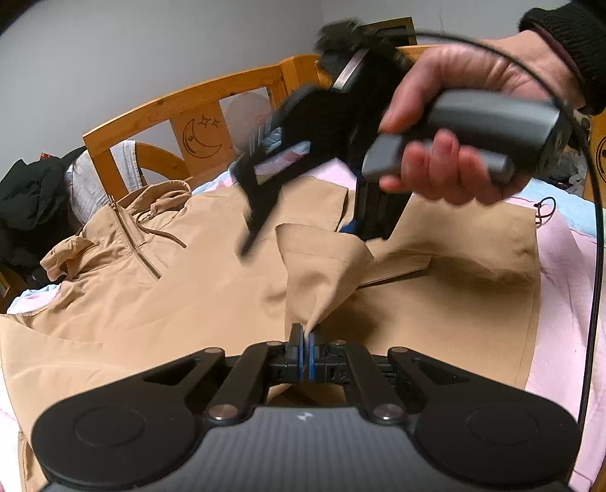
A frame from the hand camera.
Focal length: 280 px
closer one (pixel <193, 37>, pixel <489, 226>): pixel <489, 226>
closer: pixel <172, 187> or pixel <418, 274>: pixel <418, 274>
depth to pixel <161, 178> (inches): 37.0
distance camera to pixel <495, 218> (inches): 10.2
